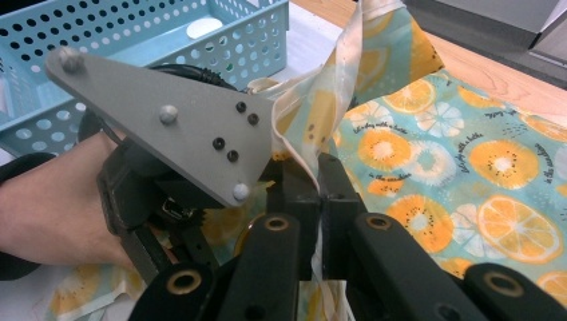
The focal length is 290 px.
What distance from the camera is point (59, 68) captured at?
0.273 feet

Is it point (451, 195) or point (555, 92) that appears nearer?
point (451, 195)

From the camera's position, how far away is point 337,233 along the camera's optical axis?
8.0 centimetres

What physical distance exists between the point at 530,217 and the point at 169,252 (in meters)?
0.25

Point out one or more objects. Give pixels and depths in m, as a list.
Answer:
- blue basket [134, 40]: 0.410 m

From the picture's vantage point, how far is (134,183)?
0.13m

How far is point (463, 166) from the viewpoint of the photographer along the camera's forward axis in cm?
24.4

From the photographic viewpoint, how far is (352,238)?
0.07 meters

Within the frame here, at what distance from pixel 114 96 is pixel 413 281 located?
0.321 ft

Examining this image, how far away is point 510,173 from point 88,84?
0.28 m

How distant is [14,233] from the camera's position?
163 mm

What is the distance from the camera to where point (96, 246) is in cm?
16.4

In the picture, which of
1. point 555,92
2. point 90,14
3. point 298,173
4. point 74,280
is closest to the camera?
point 298,173

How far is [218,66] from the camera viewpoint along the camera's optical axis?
0.953 ft

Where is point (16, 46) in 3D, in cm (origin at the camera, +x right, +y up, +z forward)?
(-31.9, 13.6, 34.6)

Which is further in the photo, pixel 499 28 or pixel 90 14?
pixel 499 28

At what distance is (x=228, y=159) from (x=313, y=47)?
0.31 meters

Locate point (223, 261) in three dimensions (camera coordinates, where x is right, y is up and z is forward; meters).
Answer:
(-0.044, -0.076, 0.218)
